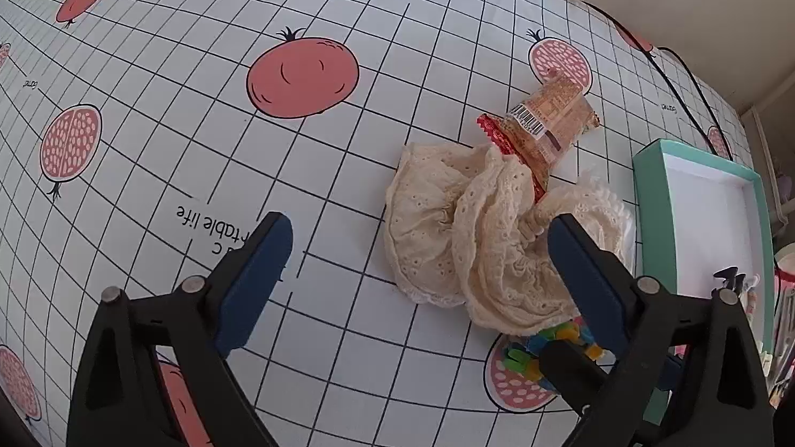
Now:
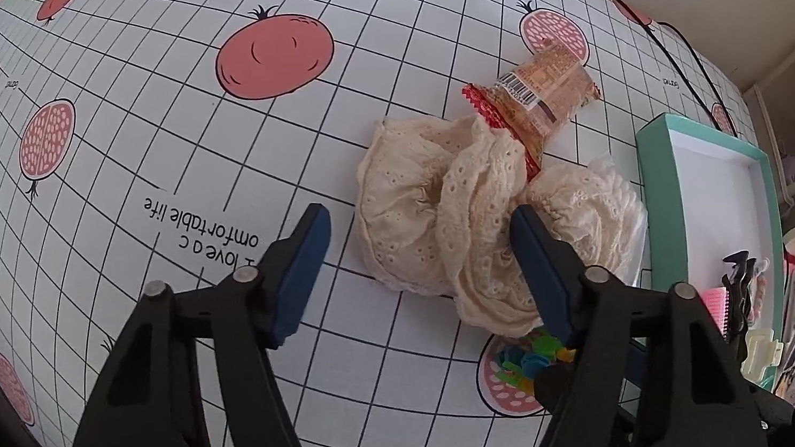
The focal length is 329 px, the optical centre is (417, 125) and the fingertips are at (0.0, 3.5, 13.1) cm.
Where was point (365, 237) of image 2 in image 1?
[393, 252]
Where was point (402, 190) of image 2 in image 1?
[426, 212]
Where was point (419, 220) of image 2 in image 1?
[440, 238]
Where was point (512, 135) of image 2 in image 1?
[520, 160]
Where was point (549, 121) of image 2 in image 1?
[555, 149]
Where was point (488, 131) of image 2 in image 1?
[499, 158]
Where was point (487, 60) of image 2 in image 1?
[499, 88]
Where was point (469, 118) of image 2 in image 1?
[484, 147]
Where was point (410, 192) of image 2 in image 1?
[433, 214]
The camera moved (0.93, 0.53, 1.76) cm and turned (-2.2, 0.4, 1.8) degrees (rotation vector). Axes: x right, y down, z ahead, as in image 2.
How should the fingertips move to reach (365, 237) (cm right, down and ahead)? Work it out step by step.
Same point in image 1: (393, 252)
Lens distortion: small
Corrected for the turn = (393, 252) rotated by (2.2, -0.4, -1.8) degrees = (395, 238)
Shift in x = 395 - 365 = 30 px
Pixels from centre = 395 - 417 = -22 px
Depth = (focal length × move right - pixels from centre × move ahead) / shift = (329 × 0.93 - (-22) × 1.76) / 30 = (305.97 - (-38.72)) / 30 = 344.69 / 30 = 11.5 cm
Right of the camera ≈ -1.9 cm
Down from the camera ≈ 4.1 cm
Offset = (right, down, depth) - fingertips = (-1.9, 4.1, 11.5) - (0.0, 3.5, 13.1) = (-1.9, 0.6, -1.6) cm
Would closing now pinch that exact spot? yes
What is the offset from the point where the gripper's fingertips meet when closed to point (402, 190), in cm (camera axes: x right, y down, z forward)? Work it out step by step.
Same point in image 1: (426, 212)
Lens distortion: small
Corrected for the turn = (426, 212) rotated by (2.2, -0.4, -1.8) degrees = (426, 198)
Shift in x = 426 - 402 = 24 px
Pixels from centre = 426 - 417 = 9 px
Depth = (focal length × move right - pixels from centre × move ahead) / shift = (329 × 0.93 - 9 × 1.76) / 24 = (305.97 - 15.84) / 24 = 290.13 / 24 = 12.1 cm
Right of the camera = (x - centre x) × depth / focal length = (402 - 417) × 12.1 / 329 = -0.6 cm
Down from the camera = (y - centre y) × depth / focal length = (190 - 125) × 12.1 / 329 = 2.4 cm
Offset = (right, down, depth) - fingertips = (-0.6, 2.4, 12.1) - (0.0, 3.5, 13.1) = (-0.6, -1.1, -1.0) cm
Would closing now pinch that exact spot? maybe
